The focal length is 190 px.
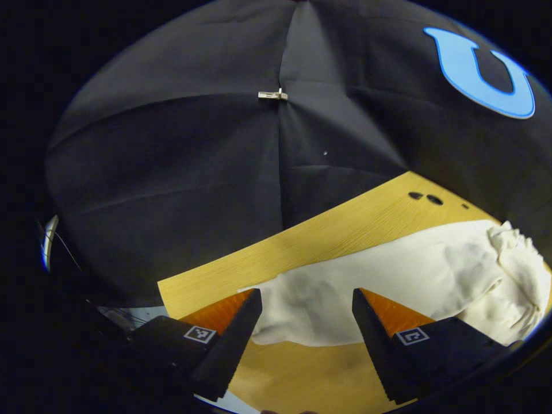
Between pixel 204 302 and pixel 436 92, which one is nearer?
pixel 204 302

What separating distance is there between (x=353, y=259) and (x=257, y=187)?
483mm

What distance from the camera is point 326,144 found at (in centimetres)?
59.8

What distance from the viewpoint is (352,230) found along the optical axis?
286 mm

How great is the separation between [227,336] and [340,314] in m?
0.140

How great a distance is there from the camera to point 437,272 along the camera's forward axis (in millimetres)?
184

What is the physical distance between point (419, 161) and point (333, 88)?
16.35 inches

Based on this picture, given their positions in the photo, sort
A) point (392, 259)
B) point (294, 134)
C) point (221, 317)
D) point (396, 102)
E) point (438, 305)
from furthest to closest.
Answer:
point (294, 134) → point (396, 102) → point (392, 259) → point (438, 305) → point (221, 317)

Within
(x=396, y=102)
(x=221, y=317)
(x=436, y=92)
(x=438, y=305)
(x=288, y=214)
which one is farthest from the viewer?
(x=288, y=214)

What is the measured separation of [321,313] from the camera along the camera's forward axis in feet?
0.542

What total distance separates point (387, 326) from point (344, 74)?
28.10 inches

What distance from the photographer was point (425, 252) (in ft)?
0.729

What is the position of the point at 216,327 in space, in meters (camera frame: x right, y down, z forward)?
(-0.040, 0.080, 0.084)

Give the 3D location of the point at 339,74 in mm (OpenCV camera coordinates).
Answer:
(185, -518, 445)

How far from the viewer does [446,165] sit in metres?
0.370

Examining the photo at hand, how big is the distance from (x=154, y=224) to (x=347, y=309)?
0.661 metres

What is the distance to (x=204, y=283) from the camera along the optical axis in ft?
0.694

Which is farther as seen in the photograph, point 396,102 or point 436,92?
point 396,102

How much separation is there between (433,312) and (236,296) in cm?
24.1

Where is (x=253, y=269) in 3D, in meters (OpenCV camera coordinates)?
(-0.033, 0.093, 0.232)

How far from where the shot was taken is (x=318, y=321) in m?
0.157

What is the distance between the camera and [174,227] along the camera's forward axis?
602 mm
